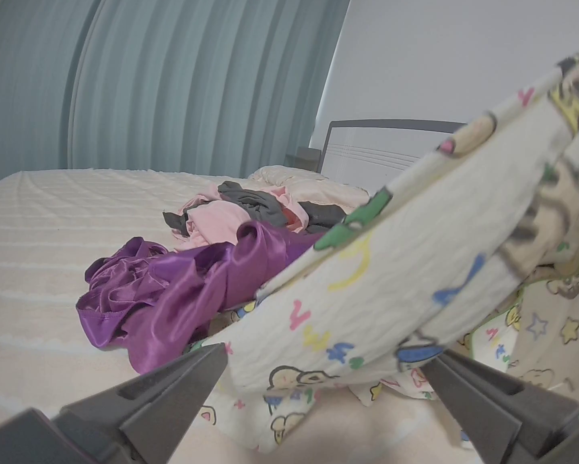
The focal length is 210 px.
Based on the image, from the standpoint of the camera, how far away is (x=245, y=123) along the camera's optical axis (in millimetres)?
1382

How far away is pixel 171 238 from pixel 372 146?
935 millimetres

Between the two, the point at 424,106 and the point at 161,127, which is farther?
the point at 161,127

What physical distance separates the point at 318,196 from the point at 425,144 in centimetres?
46.4

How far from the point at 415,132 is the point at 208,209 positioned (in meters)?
0.81

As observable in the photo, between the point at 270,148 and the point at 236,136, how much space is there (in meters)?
0.30

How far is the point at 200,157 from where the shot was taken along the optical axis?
1.37m

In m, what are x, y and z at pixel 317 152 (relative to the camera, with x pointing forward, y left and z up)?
(1.459, -0.194, 0.573)

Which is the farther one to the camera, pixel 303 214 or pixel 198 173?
pixel 198 173

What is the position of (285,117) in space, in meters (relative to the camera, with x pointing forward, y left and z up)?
(1.519, 0.045, 0.880)

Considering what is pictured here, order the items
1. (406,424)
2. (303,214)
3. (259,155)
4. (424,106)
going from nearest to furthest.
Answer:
(406,424), (303,214), (424,106), (259,155)

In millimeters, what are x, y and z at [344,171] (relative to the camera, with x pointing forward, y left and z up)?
(1133, -302, 342)

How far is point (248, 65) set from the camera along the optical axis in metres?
1.21

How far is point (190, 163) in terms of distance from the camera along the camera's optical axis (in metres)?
1.36

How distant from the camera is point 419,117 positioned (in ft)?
2.29

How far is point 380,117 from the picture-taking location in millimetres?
905

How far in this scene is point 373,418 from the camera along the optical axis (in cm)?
14.5

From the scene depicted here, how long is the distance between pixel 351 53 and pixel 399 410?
5.701 feet

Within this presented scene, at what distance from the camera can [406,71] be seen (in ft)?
2.42

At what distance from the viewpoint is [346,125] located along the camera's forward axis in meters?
1.14

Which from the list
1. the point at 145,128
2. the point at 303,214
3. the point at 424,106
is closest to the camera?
the point at 303,214

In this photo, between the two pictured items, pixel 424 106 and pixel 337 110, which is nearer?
pixel 424 106

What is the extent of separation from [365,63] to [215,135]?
106.8 centimetres
